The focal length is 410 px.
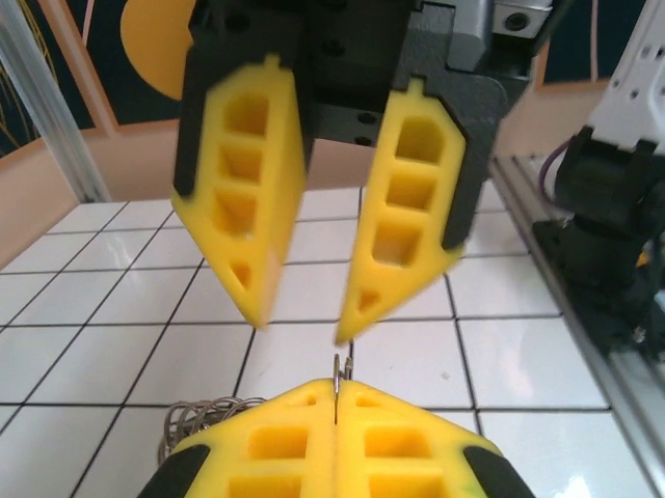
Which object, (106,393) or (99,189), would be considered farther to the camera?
(99,189)

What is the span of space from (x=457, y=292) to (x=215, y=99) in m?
0.378

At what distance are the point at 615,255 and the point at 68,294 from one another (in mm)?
605

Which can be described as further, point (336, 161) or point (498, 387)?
point (336, 161)

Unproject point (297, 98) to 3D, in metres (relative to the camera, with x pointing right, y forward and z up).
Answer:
(-0.009, 0.107, 0.040)

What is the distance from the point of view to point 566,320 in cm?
38.2

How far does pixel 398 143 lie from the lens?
3.94 inches

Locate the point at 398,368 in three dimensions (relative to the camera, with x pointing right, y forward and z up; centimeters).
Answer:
(5.9, 35.9, -10.3)

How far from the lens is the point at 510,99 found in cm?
11.9

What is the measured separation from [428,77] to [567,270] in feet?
1.302

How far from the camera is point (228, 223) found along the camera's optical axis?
0.106 metres

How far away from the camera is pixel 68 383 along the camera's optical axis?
1.274ft

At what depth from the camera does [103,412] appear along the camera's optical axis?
356mm

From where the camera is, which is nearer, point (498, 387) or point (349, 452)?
point (349, 452)

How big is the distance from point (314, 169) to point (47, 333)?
455 mm

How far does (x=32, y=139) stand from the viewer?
2.237 ft

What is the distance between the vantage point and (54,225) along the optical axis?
2.187 ft

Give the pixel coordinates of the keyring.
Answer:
(338, 371)
